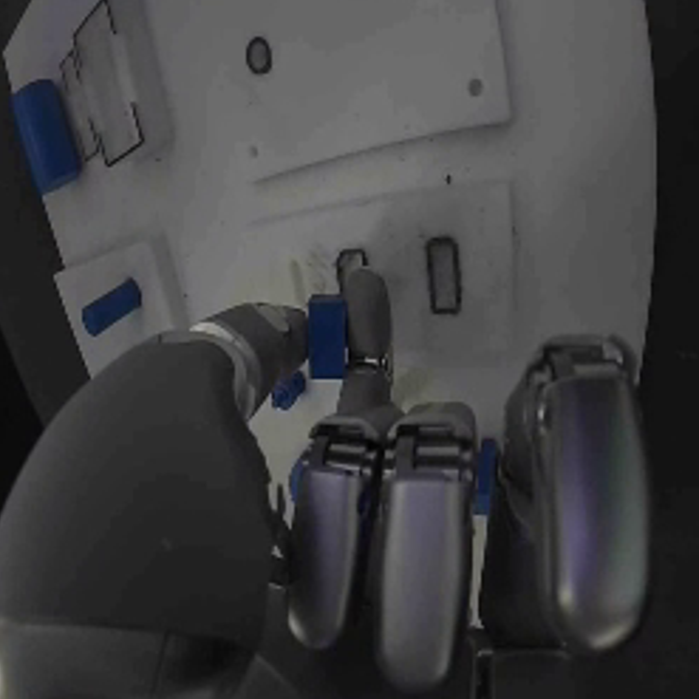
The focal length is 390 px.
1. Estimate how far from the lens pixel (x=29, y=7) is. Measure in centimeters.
Somewhere near 17.6 cm.
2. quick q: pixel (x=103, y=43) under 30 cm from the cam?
Yes
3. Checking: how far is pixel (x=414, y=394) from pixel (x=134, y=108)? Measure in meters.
Around 0.173 m.
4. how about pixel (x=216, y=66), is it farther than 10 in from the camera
No
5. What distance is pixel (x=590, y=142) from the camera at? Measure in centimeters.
Around 11.2 cm.
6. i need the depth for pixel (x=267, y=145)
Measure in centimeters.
About 14.9 cm.
